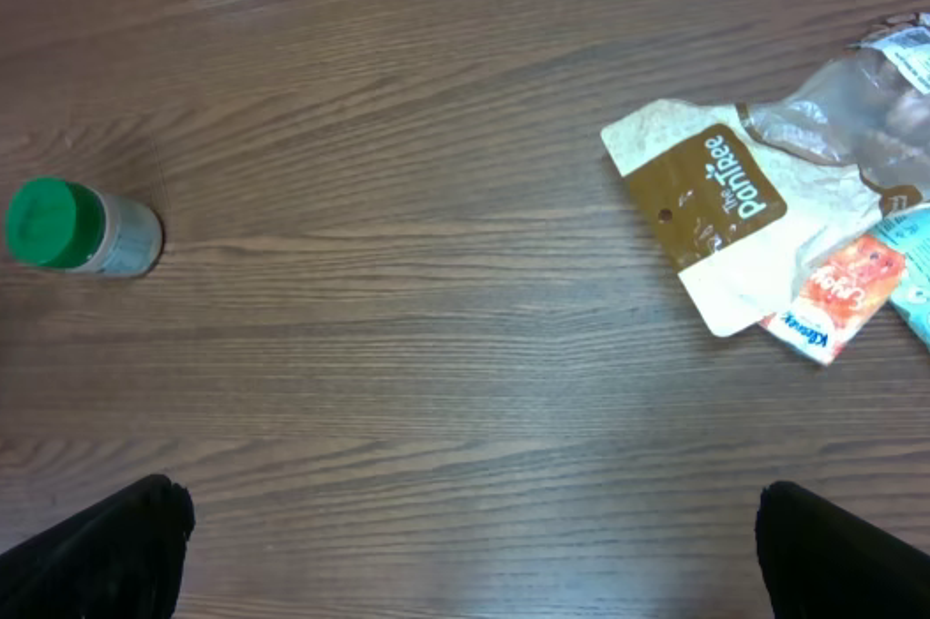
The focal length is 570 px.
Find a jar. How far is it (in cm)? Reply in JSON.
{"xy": [83, 230], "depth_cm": 41.0}
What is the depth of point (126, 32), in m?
0.52
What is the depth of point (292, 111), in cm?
46.8
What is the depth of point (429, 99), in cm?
44.0
